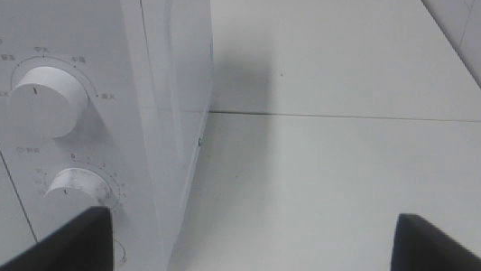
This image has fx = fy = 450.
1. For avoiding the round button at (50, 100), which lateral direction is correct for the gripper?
right
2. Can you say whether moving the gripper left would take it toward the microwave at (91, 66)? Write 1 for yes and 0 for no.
1
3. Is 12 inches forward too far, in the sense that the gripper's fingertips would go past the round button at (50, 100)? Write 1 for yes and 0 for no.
1
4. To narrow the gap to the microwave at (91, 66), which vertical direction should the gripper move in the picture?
up
